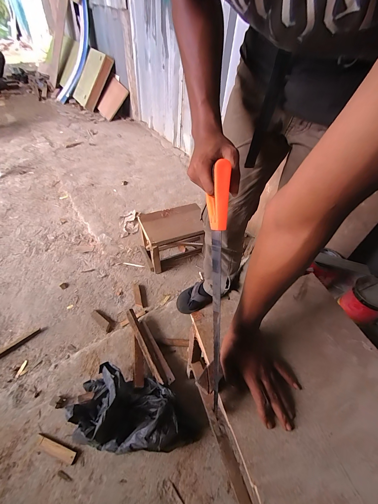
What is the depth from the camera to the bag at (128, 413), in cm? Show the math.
Opposite edges: (65, 411), (176, 411)
True size parallel to the image plane ≈ 33.7 cm
Size in pixels = 176 − 65 = 111 px
Focal length ≈ 220 px
Depth = focal length × true size / size in pixels = 220 × 33.7 / 111 = 66.8 cm
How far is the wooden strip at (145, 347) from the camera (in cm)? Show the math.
Opposite edges: (127, 310), (161, 384)
True size parallel to the image plane ≈ 30.3 cm
Size in pixels = √((161 − 127)² + (384 − 310)²) = 81 px
Depth = focal length × true size / size in pixels = 220 × 30.3 / 81 = 82.3 cm
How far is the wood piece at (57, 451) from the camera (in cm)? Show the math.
Opposite edges: (37, 441), (75, 459)
True size parallel to the image plane ≈ 12.1 cm
Size in pixels = √((75 − 37)² + (459 − 441)²) = 42 px
Depth = focal length × true size / size in pixels = 220 × 12.1 / 42 = 63.4 cm
